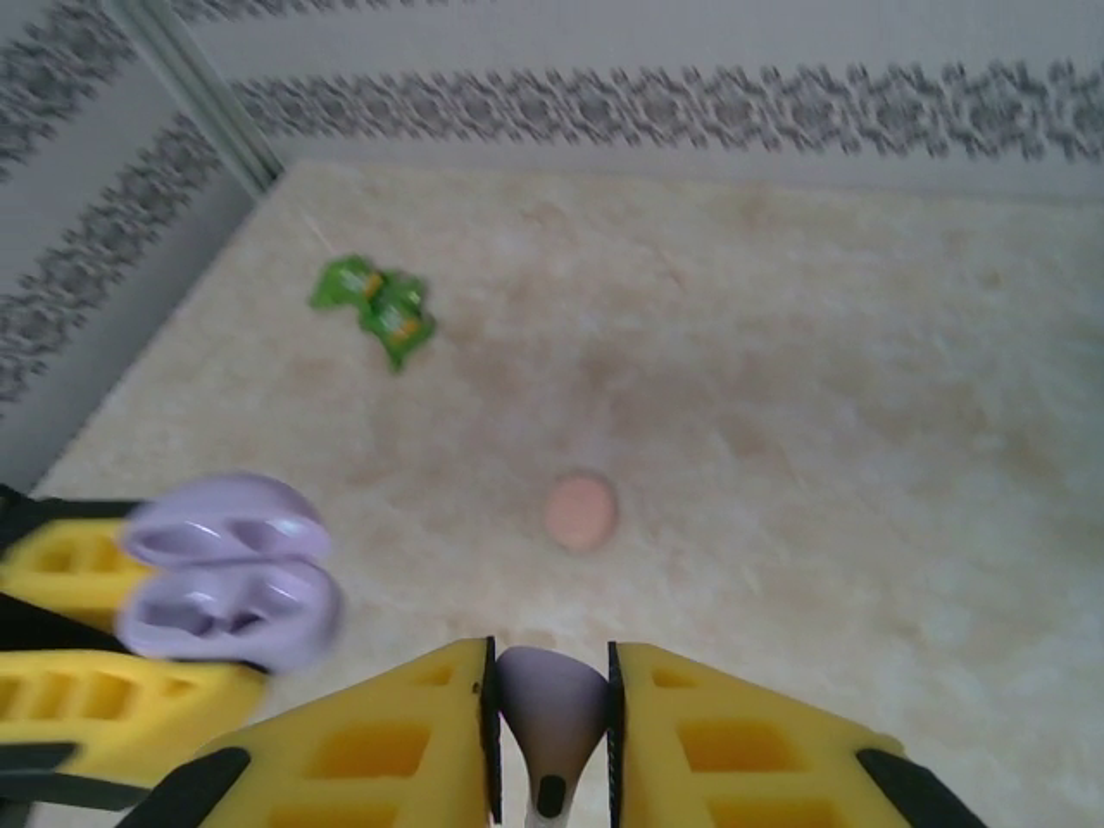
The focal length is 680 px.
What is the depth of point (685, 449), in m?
0.465
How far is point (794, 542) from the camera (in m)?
0.412
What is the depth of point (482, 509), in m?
0.484
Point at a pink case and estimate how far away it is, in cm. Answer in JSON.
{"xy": [244, 594], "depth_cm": 15.9}
